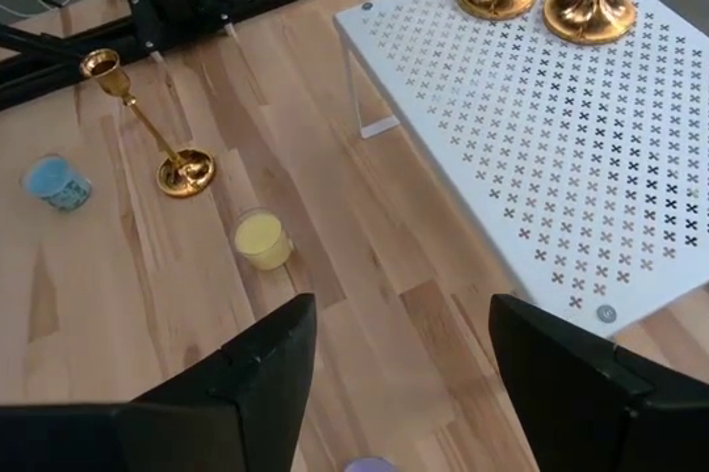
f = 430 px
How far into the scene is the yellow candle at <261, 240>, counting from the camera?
0.398 metres
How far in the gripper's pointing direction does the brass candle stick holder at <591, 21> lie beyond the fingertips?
0.260 metres
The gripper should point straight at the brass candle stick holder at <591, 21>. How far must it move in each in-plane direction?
Right by 0.158 metres and up by 0.098 metres
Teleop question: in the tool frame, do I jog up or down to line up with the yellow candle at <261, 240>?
Down
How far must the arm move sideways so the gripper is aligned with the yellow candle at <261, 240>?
Left by 0.111 metres
